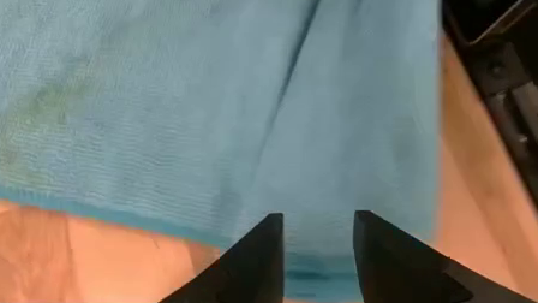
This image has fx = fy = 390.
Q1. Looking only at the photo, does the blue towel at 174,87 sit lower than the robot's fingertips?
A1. no

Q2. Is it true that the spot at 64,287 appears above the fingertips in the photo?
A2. no

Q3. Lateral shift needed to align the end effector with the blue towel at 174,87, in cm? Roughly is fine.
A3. left 5 centimeters

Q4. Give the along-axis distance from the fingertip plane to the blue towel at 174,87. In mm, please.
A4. 63 millimeters

